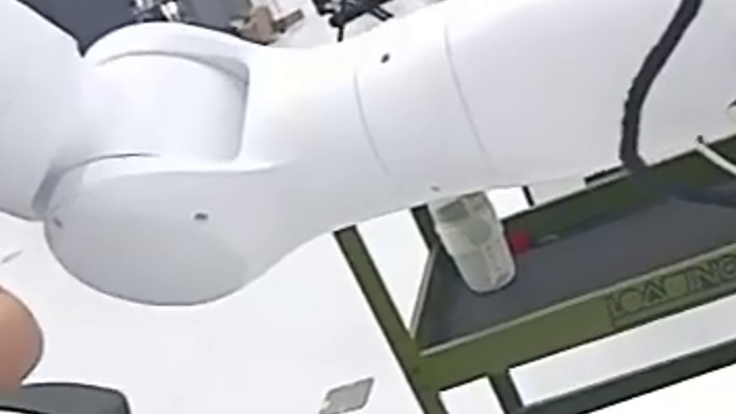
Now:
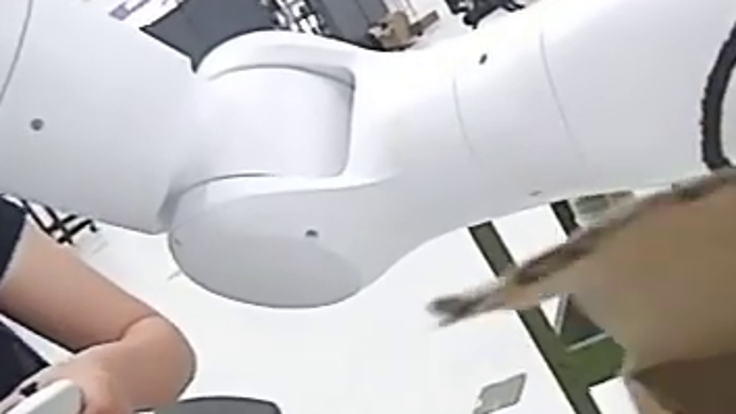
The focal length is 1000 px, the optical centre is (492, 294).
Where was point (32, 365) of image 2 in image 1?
out of view
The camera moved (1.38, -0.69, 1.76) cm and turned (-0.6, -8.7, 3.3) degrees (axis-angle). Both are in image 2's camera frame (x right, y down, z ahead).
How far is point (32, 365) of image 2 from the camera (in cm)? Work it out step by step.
In image 1: out of view, so can't triangulate
Depth ≈ 87.7 cm
